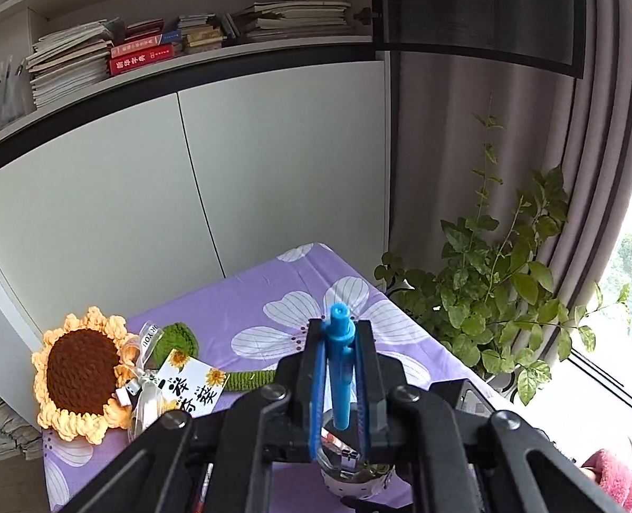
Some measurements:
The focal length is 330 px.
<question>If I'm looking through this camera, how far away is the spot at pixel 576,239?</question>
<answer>about 54.3 centimetres</answer>
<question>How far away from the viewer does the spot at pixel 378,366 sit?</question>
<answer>about 9.1 centimetres</answer>
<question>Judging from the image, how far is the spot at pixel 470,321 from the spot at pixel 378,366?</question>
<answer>about 53.7 centimetres</answer>
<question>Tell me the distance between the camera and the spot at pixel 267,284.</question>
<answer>about 52.9 centimetres</answer>
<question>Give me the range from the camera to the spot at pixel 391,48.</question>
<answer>about 66.8 centimetres</answer>
